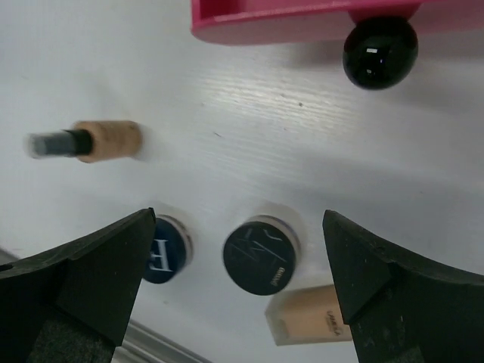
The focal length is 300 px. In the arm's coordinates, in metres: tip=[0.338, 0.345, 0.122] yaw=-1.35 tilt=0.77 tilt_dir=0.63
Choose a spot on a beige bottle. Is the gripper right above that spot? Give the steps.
Beige bottle: pixel (93, 141)
Spot straight below the gripper: (288, 181)
Gap right in the image ~ -0.151 m
Gap up in the image ~ 0.033 m
Image right, in the arm's axes = (cos(yaw), sin(yaw)) = (cos(-1.35), sin(-1.35)) = (0.219, -0.976)
Image up, in the arm's axes = (-sin(yaw), cos(yaw)) = (0.976, 0.219)
Move = gap right * image right + gap up * image up = -0.151 * (0.219, -0.976) + 0.033 * (0.976, 0.219) = (-0.001, 0.155) m
Goal = tip + move = (0.338, 0.345) + (-0.001, 0.155) = (0.337, 0.500) m
Length of the move = sqrt((-0.001)**2 + 0.155**2) = 0.155 m
Lined up (within 0.02 m)? 0.155 >= 0.02, so no
